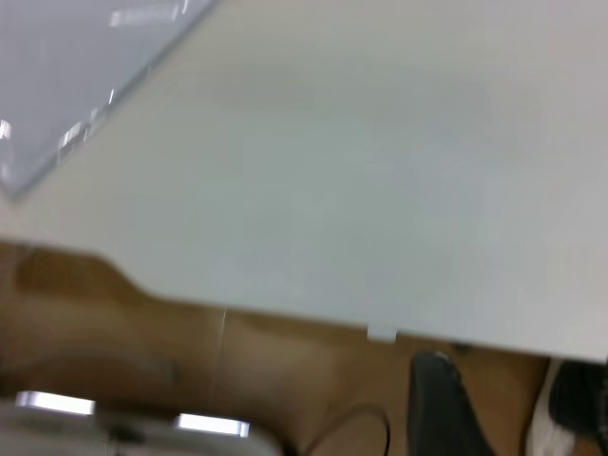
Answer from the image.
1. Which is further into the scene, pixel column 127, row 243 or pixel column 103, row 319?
pixel column 103, row 319
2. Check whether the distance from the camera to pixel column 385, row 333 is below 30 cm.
No.
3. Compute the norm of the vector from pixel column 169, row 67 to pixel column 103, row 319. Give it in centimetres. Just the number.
77.2
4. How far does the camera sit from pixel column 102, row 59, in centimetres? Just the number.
45.4
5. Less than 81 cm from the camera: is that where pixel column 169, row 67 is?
Yes.
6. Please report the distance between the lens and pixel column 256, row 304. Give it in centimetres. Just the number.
43.8
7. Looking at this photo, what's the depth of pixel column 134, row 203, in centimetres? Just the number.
44.6
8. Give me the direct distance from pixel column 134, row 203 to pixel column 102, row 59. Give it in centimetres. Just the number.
11.6
